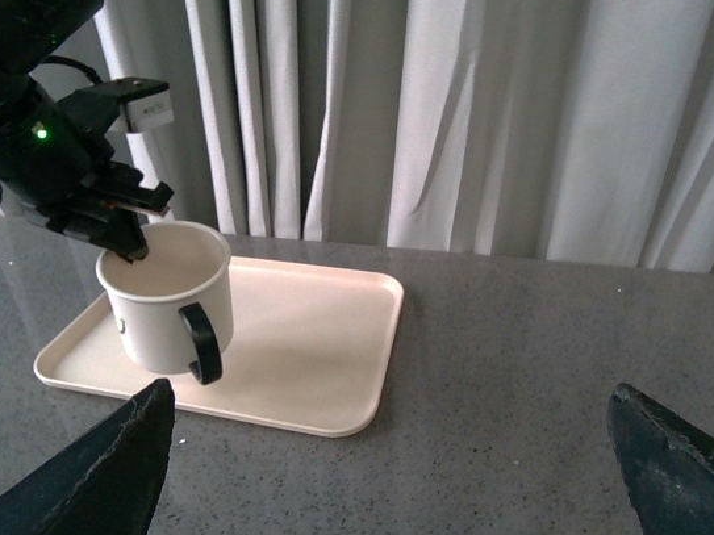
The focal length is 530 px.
Q: In this image, is pixel (389, 192) over 120 cm away from the camera? True or false?
A: false
Q: closer to camera: pixel (366, 368) or the white label at (149, 105)?
A: the white label at (149, 105)
Q: From the camera, how far is pixel (489, 331)?
A: 50.1 cm
